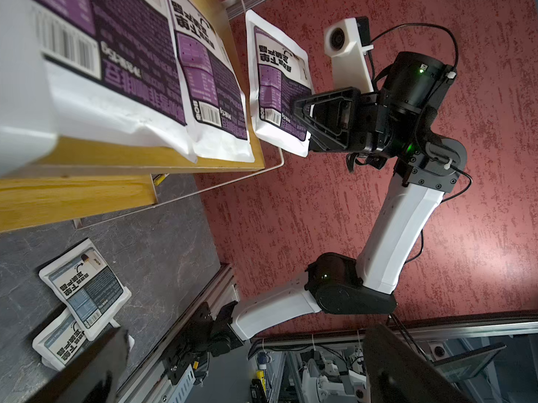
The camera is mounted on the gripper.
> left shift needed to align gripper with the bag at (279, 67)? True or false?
False.
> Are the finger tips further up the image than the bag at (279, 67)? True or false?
False.
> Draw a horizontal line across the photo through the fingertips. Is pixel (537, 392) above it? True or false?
False.
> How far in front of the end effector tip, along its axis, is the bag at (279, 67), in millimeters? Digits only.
222
